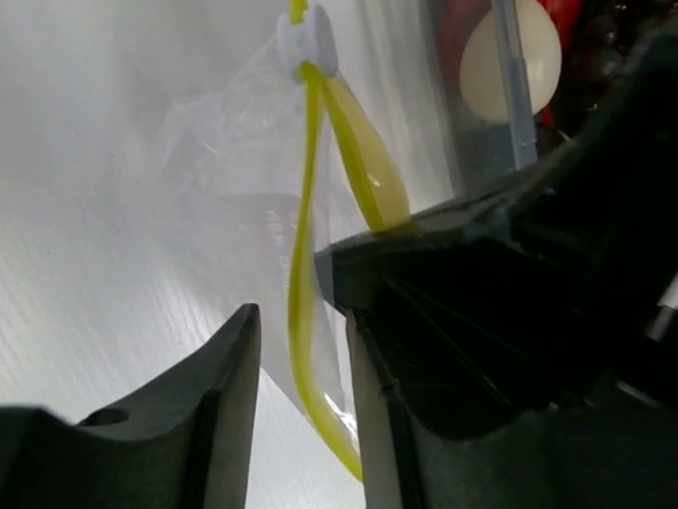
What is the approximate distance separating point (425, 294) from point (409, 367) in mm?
32

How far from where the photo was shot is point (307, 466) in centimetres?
30.1

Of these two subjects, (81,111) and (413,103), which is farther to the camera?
(413,103)

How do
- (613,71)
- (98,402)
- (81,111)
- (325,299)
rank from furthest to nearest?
(613,71) > (98,402) > (81,111) > (325,299)

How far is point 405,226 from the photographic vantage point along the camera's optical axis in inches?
5.21

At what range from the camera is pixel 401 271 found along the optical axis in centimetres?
13.0

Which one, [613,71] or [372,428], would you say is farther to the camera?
[613,71]

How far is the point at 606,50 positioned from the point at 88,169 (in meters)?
0.272

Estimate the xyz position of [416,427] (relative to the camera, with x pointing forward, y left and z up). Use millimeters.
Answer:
(70, -10, -23)

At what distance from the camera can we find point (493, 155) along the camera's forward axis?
11.05 inches

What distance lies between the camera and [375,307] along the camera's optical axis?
0.478ft

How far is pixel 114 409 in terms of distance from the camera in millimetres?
76

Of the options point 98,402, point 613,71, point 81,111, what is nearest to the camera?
point 81,111

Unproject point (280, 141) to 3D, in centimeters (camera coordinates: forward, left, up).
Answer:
(26.5, 3.0, 5.7)

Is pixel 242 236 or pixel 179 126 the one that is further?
pixel 242 236

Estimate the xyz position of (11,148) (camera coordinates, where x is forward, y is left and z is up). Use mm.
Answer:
(215, 138, 45)

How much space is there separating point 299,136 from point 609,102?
210 mm

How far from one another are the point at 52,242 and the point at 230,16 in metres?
0.133

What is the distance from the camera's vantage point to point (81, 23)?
0.720 feet

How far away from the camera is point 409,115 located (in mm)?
295

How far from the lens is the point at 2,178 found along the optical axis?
8.46 inches

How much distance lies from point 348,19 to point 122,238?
0.158 metres

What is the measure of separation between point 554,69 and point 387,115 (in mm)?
85
